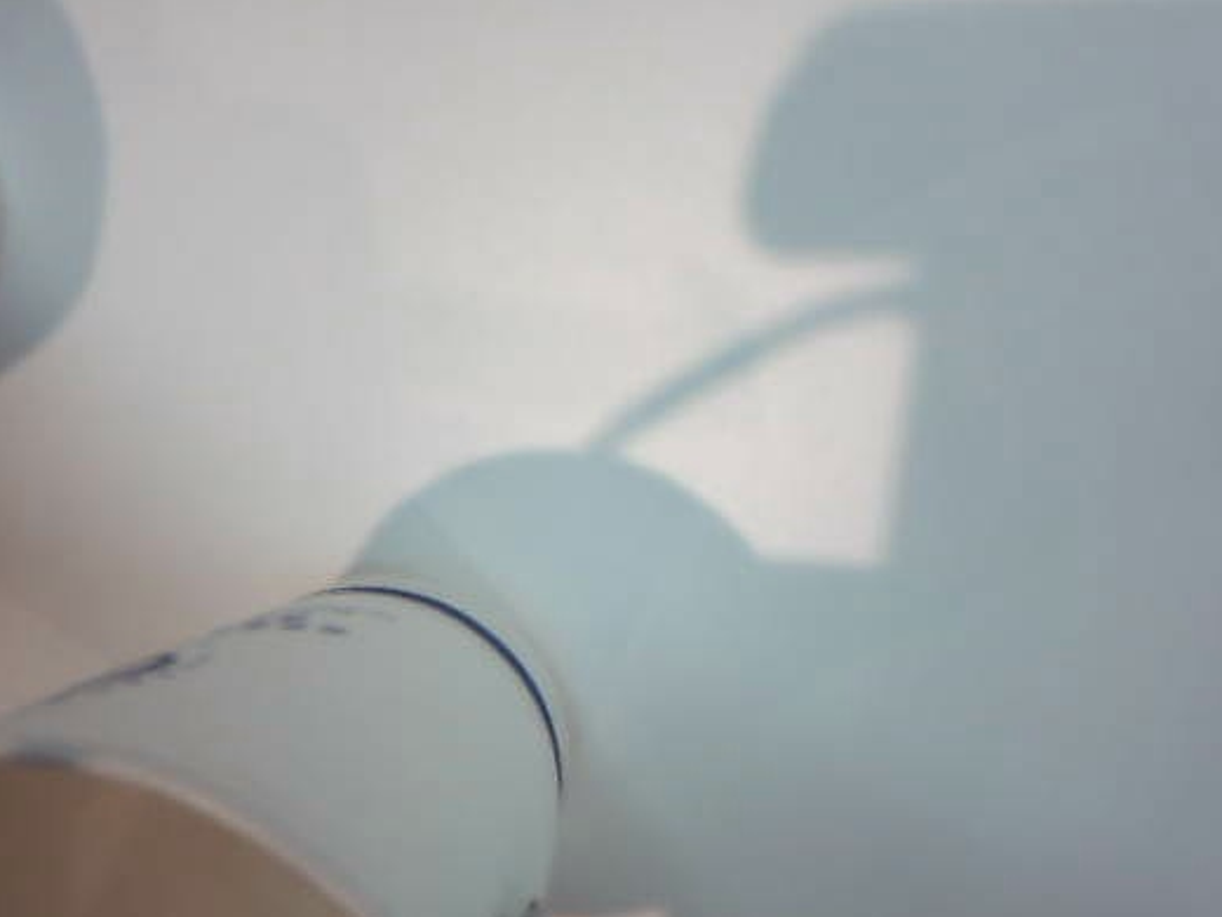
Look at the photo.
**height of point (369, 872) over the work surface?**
8.1 cm

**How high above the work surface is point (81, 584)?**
0.0 cm

